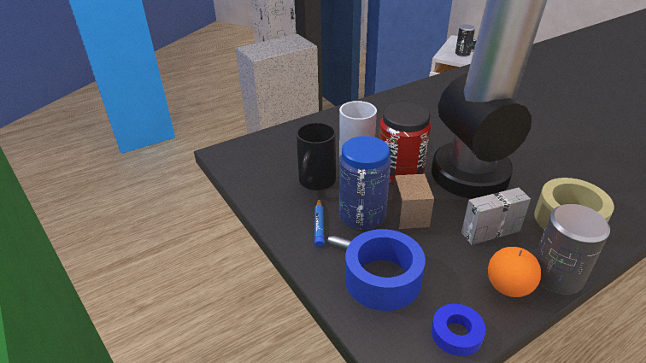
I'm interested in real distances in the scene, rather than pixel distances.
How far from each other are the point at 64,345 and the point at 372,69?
2370mm

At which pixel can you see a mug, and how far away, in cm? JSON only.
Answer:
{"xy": [316, 155], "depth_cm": 80.3}

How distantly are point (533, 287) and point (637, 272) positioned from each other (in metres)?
1.529

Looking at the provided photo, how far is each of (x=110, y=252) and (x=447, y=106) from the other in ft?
5.287

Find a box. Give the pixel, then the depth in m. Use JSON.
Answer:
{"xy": [495, 215], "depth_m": 0.707}

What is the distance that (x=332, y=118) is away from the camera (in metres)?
1.047

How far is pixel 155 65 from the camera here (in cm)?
236.4

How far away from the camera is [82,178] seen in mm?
2346

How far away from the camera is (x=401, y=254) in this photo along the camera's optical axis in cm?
68.7

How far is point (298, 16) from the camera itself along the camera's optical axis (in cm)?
238.5

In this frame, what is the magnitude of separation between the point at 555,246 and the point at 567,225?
33mm

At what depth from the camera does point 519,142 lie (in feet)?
2.543

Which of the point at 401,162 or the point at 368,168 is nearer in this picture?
the point at 368,168

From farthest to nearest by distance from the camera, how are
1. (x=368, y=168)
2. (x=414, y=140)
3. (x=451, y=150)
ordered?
(x=451, y=150), (x=414, y=140), (x=368, y=168)

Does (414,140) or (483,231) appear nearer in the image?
(483,231)

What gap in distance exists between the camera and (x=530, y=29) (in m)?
0.672

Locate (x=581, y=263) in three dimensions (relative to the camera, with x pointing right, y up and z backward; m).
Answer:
(0.339, -0.107, -0.608)

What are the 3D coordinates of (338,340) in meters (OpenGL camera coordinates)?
(0.021, -0.203, -0.605)

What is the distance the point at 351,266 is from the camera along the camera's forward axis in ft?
2.097
